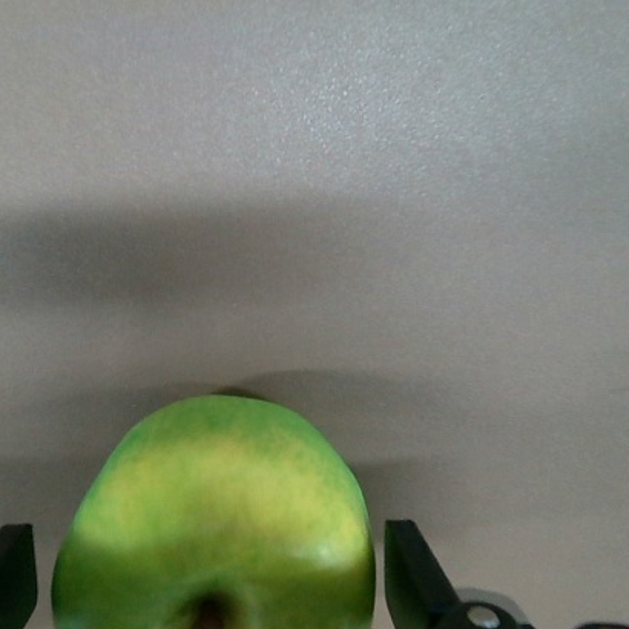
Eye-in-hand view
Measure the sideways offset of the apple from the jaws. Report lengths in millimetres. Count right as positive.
4
